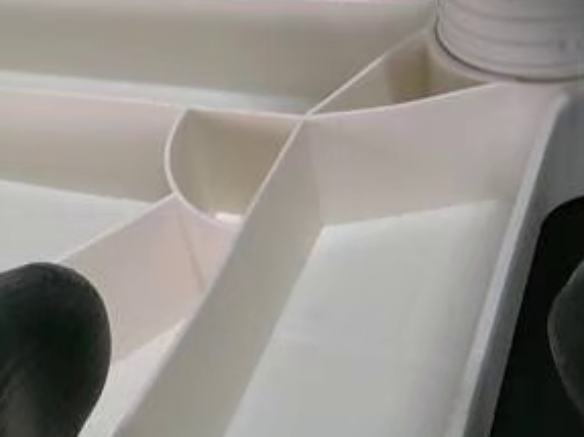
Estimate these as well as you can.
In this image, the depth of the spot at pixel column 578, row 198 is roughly twenty-one centimetres.
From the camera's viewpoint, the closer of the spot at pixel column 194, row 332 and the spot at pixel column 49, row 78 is the spot at pixel column 194, row 332.
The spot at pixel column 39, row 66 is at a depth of twenty-five centimetres.
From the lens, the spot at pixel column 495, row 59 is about seventeen centimetres away.
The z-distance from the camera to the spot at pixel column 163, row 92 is twenty-four centimetres.
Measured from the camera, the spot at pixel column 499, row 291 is fourteen centimetres away.
